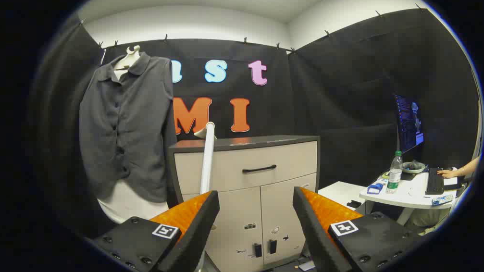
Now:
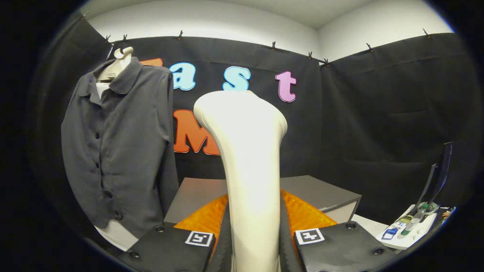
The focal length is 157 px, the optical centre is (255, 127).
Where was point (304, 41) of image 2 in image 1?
[275, 34]
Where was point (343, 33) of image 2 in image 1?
[310, 24]
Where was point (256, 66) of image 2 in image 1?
[231, 58]
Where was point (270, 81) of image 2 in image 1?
[244, 69]
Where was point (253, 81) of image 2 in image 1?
[229, 70]
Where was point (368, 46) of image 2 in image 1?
[326, 33]
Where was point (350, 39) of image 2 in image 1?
[314, 28]
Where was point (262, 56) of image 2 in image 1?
[236, 50]
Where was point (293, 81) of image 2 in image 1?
[263, 68]
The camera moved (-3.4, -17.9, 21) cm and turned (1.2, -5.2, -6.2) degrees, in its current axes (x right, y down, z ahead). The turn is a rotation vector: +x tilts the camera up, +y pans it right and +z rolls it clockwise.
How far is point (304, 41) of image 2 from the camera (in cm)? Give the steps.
In image 1: (275, 34)
Lens distortion: too large to triangulate
Estimated depth ≈ 206.4 cm
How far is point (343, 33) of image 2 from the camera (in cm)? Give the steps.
In image 1: (310, 24)
Lens distortion: too large to triangulate
Estimated depth ≈ 165.0 cm
